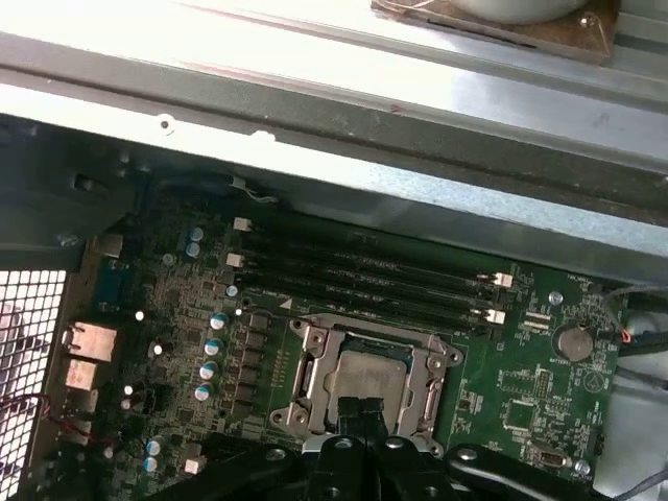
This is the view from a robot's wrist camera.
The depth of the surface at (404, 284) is 0.24 meters.
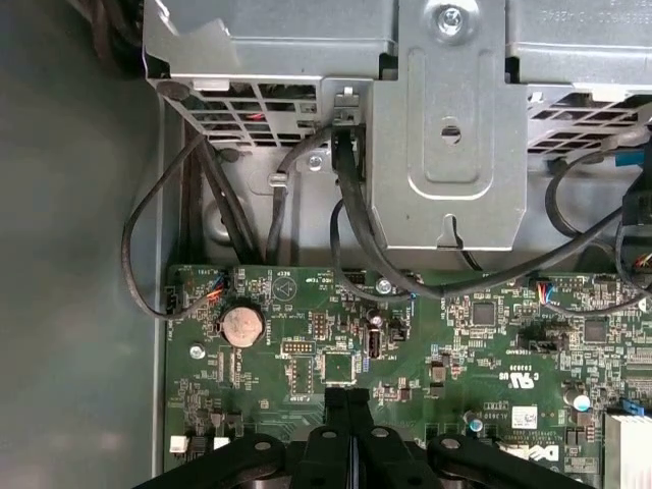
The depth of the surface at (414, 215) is 0.12 meters.
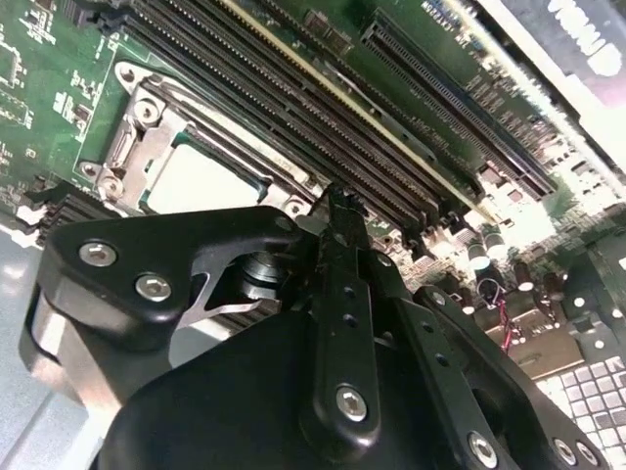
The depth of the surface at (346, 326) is 0.08 meters.
